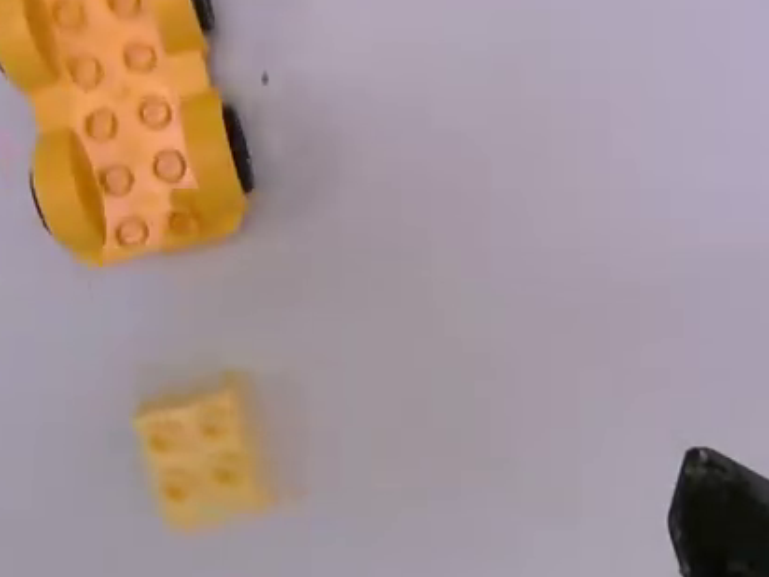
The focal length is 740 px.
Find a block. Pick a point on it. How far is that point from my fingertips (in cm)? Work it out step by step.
Where the fingertips would meet: at (319, 495), depth ≈ 9.5 cm
Block: at (196, 437), depth ≈ 22.3 cm
Forward = object depth − fingertip depth = 22.3 − 9.5 = 12.8 cm
Right of the fingertips ≈ -3.6 cm
Down from the fingertips ≈ 2.9 cm
Distance = √(forward² + right² + down²) = √(12.8² + (-3.6)² + 2.9²) = 13.6 cm
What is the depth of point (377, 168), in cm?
23.4
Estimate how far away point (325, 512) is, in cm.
24.9
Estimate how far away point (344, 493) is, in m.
0.25
